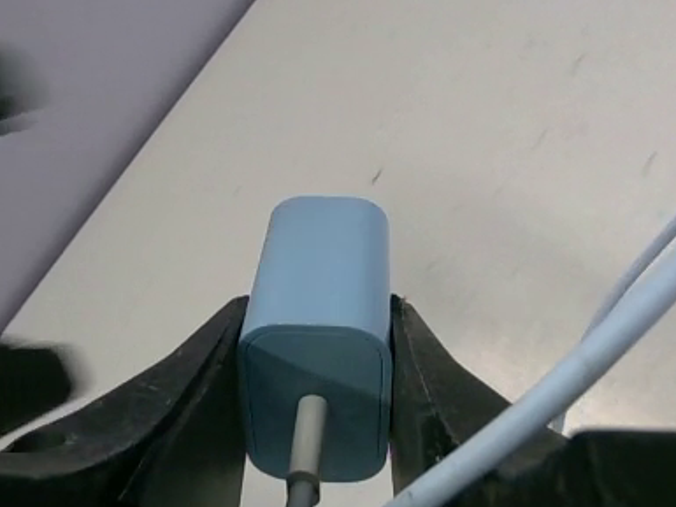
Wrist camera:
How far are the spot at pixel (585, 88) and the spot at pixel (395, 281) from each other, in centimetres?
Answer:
16.5 centimetres
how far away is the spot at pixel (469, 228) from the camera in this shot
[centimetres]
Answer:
40.9 centimetres
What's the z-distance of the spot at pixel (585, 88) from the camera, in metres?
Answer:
0.414 metres
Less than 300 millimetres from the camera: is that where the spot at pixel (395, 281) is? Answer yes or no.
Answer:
No
